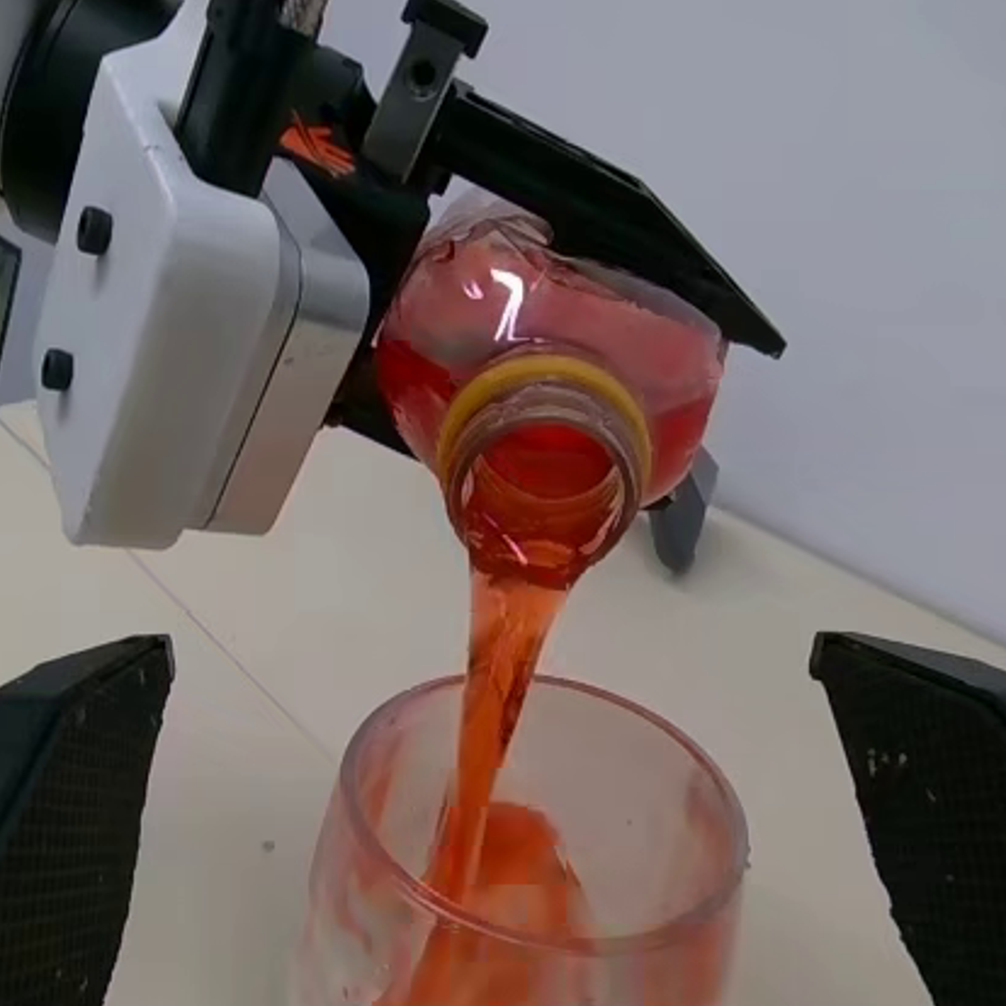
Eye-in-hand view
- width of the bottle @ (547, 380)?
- 5.6 cm
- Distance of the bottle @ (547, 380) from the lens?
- 14.1 cm
